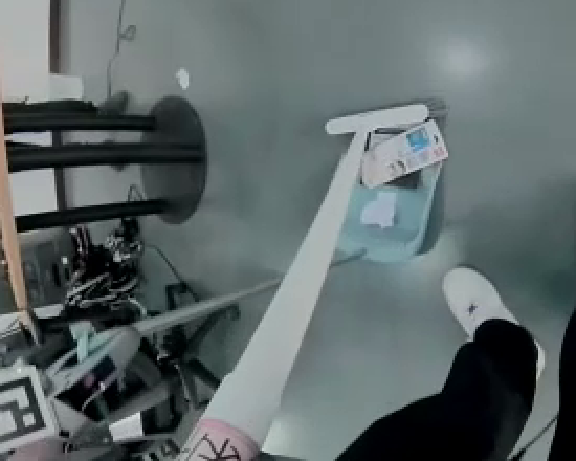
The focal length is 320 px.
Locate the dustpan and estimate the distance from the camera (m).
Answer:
[392, 223], 0.760 m

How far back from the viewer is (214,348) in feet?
4.432

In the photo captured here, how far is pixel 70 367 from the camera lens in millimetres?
249

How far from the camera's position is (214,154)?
1212 mm

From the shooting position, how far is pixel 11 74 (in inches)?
84.46

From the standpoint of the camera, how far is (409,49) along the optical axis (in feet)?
2.421

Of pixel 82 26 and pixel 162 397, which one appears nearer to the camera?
pixel 162 397

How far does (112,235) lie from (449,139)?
179.4 centimetres

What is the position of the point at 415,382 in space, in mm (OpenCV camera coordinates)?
(354, 377, 789)

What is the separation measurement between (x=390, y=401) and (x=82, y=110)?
2018mm

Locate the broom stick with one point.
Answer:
(290, 302)

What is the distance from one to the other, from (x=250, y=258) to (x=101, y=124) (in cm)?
91.4

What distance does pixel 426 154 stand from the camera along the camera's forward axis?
2.346 feet

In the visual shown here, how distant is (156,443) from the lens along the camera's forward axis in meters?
0.891

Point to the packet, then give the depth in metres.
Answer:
(417,149), 0.722 metres

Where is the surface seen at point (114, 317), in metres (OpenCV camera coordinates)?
(-0.621, 0.308, 0.992)

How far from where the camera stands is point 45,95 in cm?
213.1

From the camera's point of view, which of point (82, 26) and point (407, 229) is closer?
point (407, 229)

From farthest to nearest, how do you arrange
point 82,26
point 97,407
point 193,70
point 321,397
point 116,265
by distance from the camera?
point 82,26, point 116,265, point 193,70, point 321,397, point 97,407

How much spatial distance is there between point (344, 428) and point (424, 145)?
0.843m
